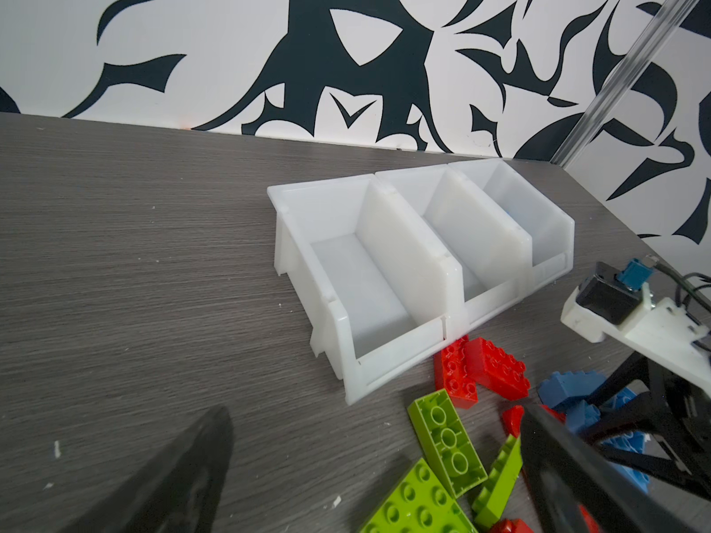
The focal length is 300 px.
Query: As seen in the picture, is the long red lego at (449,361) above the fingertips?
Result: yes
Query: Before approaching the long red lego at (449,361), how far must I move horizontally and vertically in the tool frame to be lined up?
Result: 2.9 inches right, then 4.6 inches down
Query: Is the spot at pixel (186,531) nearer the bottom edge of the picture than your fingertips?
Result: yes
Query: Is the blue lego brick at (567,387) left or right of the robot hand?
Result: right
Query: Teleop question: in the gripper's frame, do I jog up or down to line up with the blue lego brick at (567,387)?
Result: down
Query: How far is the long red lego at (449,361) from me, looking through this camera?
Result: 10.8 inches
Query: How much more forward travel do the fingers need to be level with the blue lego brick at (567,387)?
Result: 5.4 inches
